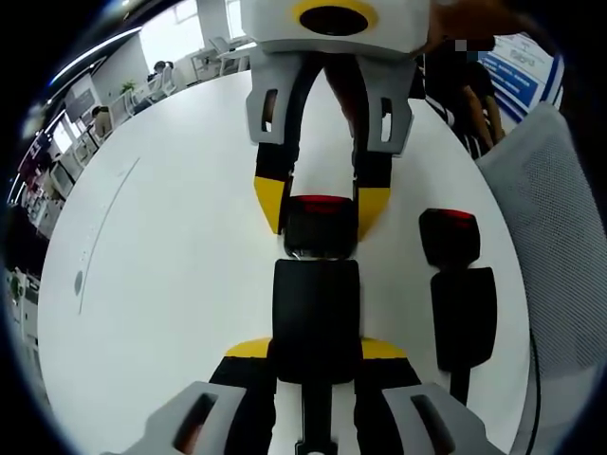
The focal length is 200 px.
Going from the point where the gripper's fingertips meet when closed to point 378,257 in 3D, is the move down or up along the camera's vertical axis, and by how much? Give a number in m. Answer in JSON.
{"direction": "up", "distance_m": 0.046}

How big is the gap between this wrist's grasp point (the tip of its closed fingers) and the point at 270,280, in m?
0.055

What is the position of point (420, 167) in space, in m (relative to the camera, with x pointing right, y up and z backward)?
(0.126, 0.086, -0.200)

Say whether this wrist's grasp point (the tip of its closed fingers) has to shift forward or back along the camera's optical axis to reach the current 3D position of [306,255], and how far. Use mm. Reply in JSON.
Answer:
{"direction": "forward", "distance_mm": 29}

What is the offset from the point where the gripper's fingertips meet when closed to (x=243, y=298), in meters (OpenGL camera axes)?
(-0.055, 0.016, -0.025)

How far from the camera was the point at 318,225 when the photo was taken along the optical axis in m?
0.142

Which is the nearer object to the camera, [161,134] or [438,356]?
[438,356]

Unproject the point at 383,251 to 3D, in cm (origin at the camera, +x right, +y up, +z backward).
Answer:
(5.7, -0.9, -15.4)

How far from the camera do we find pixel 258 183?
0.133 m

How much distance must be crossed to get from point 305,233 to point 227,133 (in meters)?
0.210

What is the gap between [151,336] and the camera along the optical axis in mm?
121

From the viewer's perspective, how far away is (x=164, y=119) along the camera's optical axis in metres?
0.301

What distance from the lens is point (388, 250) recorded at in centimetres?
15.5

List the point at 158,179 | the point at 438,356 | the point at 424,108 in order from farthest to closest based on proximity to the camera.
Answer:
the point at 424,108, the point at 158,179, the point at 438,356

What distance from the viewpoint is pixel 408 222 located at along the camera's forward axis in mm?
166

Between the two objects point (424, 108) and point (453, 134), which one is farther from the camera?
point (424, 108)

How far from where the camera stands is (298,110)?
11.4cm

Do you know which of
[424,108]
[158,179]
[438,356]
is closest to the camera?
[438,356]

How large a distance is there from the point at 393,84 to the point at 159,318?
0.801 feet

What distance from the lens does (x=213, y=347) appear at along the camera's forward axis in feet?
0.402

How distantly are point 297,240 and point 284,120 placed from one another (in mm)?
82

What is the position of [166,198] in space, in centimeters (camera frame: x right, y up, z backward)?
(-17.1, 5.0, -18.7)

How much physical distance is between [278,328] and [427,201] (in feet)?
0.582

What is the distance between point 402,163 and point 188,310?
0.259m

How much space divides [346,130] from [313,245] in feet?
0.579

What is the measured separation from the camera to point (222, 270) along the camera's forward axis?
15.0cm

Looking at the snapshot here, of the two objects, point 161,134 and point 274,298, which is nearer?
point 274,298
